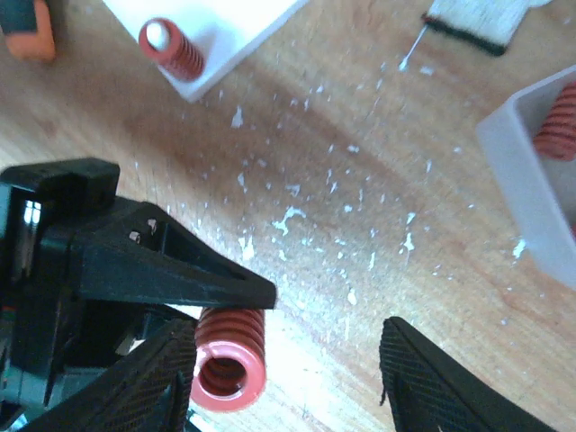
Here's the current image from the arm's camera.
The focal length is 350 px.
**In this picture, the small red spring seen at (181, 58) is left of the gripper or right?**
left

**From this vantage point, how far off is the small red spring seen at (181, 58) in mm? Leave out the unit.**
243

**How big a vertical shift, in the gripper's own frame, aims the gripper at the small red spring seen at (181, 58) in mm? Leave out the unit. Use signs: + is up.**
+60

